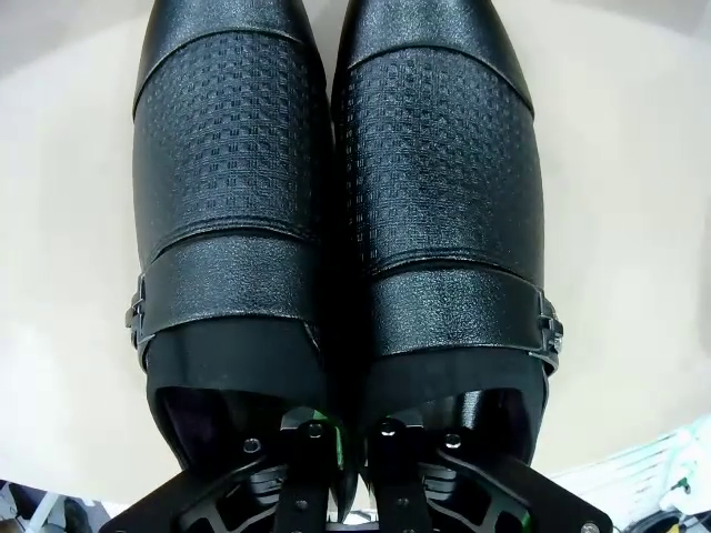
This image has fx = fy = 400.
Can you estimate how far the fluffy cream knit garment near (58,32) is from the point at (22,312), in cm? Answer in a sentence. I don't see the fluffy cream knit garment anywhere in the frame.
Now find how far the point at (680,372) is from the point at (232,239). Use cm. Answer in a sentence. I get 32.4 centimeters.
